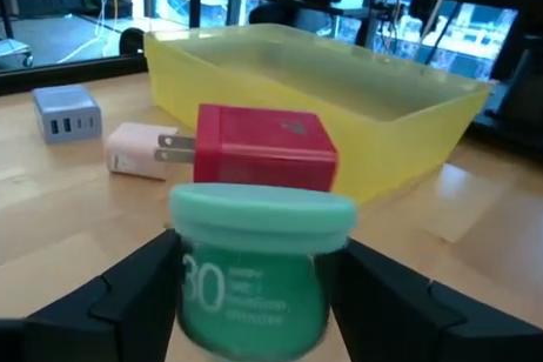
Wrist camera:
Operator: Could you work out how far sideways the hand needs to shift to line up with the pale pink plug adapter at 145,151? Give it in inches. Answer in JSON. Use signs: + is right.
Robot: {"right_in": -2.3}
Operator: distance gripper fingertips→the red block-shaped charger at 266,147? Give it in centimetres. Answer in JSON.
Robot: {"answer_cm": 5.1}
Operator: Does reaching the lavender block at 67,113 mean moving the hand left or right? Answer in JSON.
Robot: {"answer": "left"}
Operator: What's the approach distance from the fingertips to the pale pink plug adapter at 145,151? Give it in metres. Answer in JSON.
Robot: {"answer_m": 0.152}
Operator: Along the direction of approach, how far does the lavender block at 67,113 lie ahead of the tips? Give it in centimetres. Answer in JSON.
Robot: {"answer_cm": 20.1}
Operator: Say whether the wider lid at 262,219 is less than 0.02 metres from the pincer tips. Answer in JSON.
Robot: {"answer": false}
